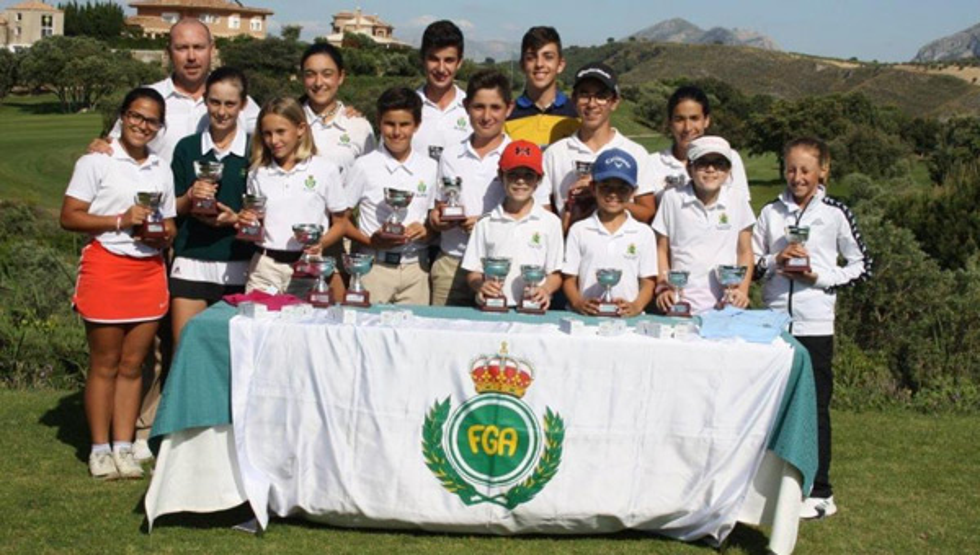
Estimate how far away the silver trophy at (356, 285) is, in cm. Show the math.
Endpoints: (358, 253), (354, 306)
Real size ≈ 25.9 cm
Apparent size = √((358 − 354)² + (306 − 253)²) = 53 px
Focal length ≈ 1140 px
Distance from the camera = focal length × real size ÷ apparent size = 1140 × 25.9 ÷ 53 = 557.1 cm
